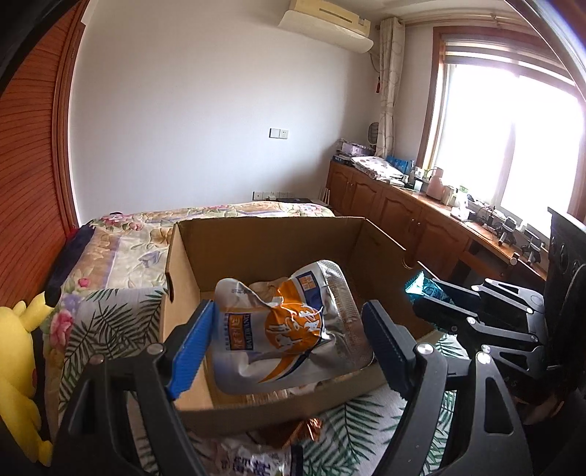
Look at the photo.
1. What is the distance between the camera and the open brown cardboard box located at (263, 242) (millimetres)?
Roughly 327 mm.
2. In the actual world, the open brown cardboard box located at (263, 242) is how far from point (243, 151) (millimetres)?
Around 1705 mm, point to point.
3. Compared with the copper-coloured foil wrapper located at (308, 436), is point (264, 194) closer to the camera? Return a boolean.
False
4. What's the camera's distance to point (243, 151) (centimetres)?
179.3 cm.
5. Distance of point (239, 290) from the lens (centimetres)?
Close to 11.4 cm.
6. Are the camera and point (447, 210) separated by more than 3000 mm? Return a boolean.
False
